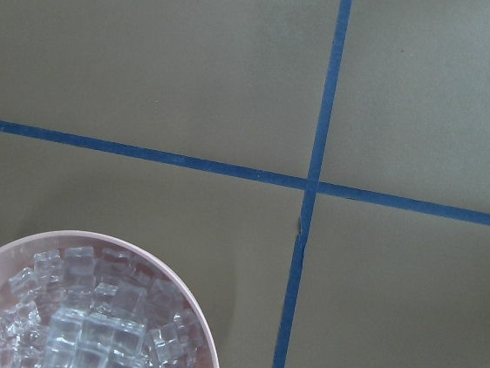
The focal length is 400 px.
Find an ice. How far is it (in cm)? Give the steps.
Location: (24, 285)
Opposite edges: (17, 273), (31, 299)
Span in pixels = √((31 − 17)² + (299 − 273)²) = 30 px
True span ≈ 2.3 cm
Depth = focal length × true span ÷ span in pixels = 400 × 2.3 ÷ 30 = 30.7 cm
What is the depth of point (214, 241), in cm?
35.8
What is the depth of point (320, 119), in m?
0.362
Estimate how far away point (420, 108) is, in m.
0.358
